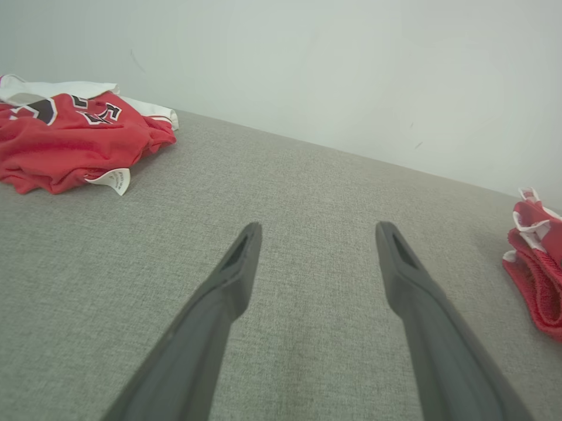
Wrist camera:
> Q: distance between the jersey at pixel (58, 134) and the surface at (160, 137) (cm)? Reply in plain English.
Roughly 8.6 cm.
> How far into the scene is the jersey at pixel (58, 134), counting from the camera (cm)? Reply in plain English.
Maybe 23.6 cm.
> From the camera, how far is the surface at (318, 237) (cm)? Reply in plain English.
Roughly 24.4 cm.
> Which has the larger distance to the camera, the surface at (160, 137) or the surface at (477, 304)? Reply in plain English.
The surface at (160, 137) is deeper.
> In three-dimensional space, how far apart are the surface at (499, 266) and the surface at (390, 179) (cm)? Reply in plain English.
Roughly 17.4 cm.
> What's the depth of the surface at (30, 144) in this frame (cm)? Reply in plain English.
I'd estimate 23.3 cm.
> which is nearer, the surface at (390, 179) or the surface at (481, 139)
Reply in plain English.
The surface at (390, 179), by the look of it.
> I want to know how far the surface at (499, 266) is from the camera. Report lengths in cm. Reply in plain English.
It's 25.4 cm away.
